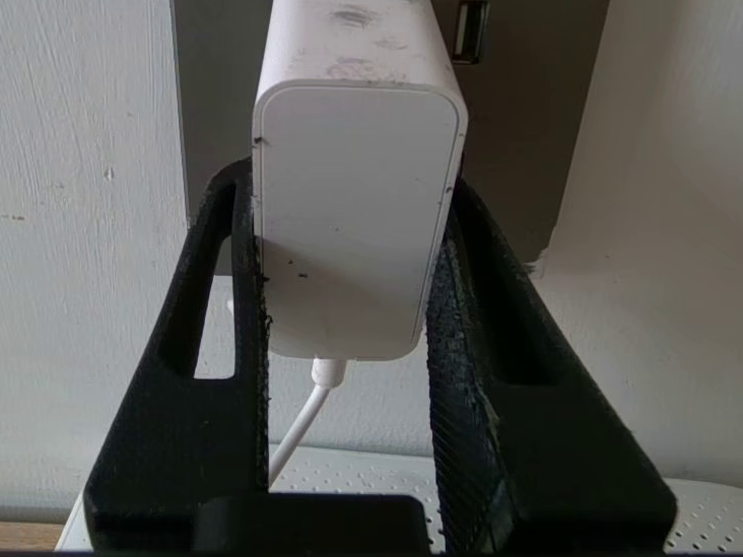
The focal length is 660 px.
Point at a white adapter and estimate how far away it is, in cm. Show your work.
Location: (358, 107)
Endpoints: (253, 160), (458, 165)
Size in the image = √((458 − 253)² + (165 − 160)²) = 205 px
Physical size ≈ 3.1 cm
Distance = focal length × physical size ÷ size in the image = 660 × 3.1 ÷ 205 = 10.0 cm
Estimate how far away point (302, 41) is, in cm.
10.2
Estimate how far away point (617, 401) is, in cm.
19.3
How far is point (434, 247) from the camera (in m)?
0.106
